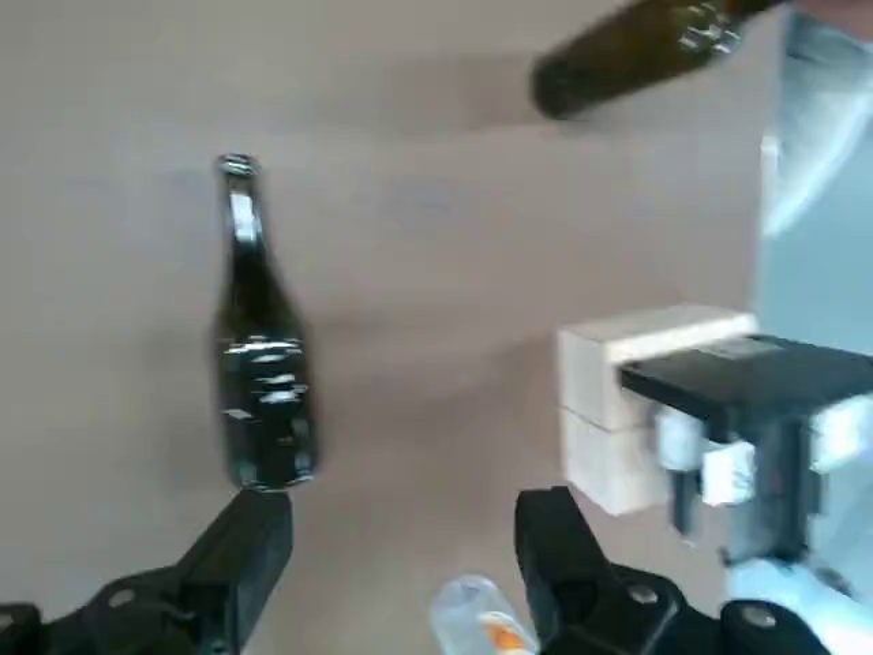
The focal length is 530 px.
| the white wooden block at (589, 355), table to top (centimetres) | 9.8 |
